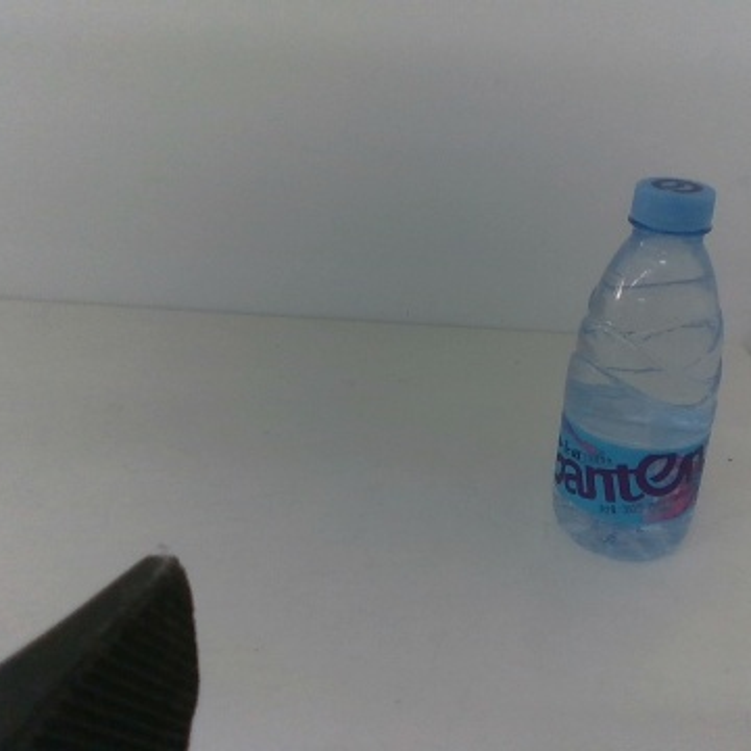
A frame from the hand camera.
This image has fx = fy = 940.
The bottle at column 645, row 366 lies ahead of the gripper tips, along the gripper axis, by 24.9 centimeters.
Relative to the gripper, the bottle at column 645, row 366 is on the right.
